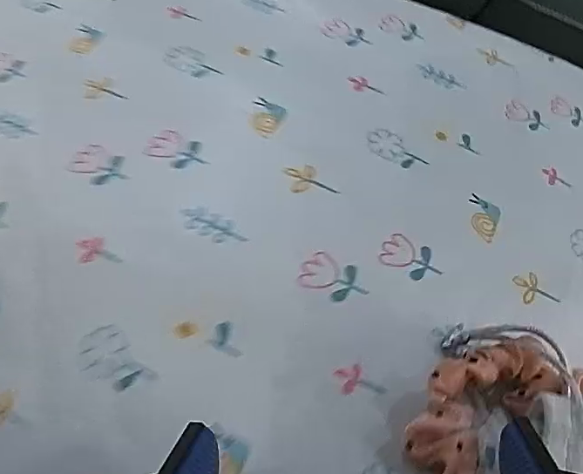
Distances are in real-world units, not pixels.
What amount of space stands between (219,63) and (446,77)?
0.109 meters

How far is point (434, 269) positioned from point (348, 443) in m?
0.072

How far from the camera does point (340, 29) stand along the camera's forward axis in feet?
0.832

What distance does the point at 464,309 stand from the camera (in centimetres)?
18.5

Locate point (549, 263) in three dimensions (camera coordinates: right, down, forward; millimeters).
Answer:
(105, 10, 200)

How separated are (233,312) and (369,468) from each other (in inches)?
2.61

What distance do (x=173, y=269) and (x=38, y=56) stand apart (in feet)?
0.426

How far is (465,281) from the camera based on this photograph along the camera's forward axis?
0.626ft

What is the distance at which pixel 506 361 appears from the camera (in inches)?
6.37

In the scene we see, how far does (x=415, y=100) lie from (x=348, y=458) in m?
0.159

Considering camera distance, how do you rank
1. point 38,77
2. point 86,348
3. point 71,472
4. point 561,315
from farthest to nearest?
point 38,77, point 561,315, point 86,348, point 71,472

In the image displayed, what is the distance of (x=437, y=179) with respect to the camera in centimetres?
21.4

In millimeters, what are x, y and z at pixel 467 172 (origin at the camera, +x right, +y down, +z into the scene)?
(74, -28, 218)

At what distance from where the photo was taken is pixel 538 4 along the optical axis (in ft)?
1.811

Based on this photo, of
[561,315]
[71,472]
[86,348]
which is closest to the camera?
[71,472]

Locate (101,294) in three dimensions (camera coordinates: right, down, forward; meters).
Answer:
(-0.063, 0.018, 0.170)

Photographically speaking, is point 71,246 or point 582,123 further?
point 582,123

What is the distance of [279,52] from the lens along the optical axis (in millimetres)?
239

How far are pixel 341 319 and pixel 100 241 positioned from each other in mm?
87

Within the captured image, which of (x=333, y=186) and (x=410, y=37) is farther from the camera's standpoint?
(x=410, y=37)

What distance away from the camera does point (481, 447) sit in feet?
0.492

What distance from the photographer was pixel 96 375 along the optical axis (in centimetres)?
15.6

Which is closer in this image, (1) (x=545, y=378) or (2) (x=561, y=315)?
(1) (x=545, y=378)
